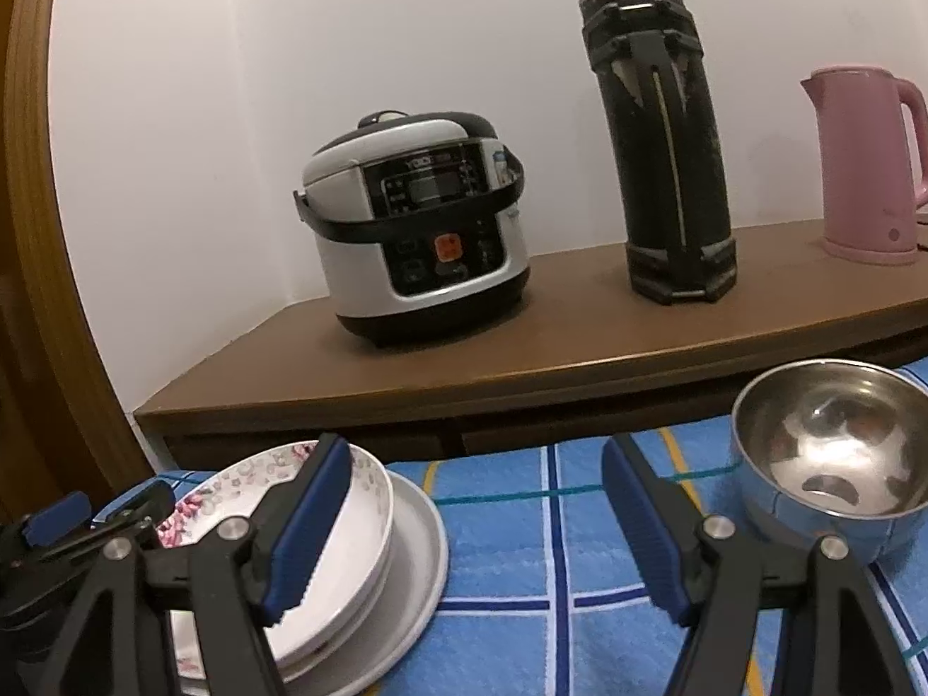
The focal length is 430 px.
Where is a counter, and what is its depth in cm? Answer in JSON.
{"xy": [555, 341], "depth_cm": 34.1}
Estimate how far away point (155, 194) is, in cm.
44.2
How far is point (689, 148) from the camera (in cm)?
29.9
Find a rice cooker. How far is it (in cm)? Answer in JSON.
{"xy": [416, 241], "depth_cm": 35.3}
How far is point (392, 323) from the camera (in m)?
0.380
